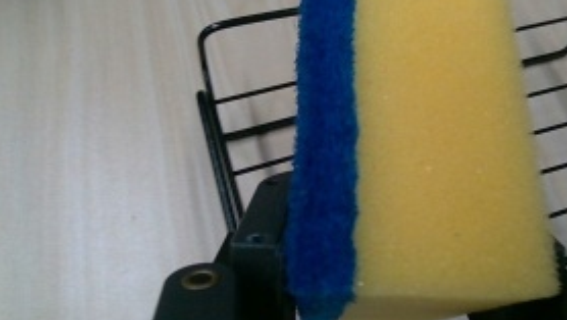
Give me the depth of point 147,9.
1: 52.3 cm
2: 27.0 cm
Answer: 2
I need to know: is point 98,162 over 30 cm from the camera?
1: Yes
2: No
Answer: 2
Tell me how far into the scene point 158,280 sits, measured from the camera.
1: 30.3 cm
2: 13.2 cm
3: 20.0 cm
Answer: 3
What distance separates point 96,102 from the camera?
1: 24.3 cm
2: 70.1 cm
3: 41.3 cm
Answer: 1
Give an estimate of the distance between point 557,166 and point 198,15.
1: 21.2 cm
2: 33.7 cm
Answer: 1
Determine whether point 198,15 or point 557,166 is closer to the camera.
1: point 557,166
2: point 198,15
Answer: 1
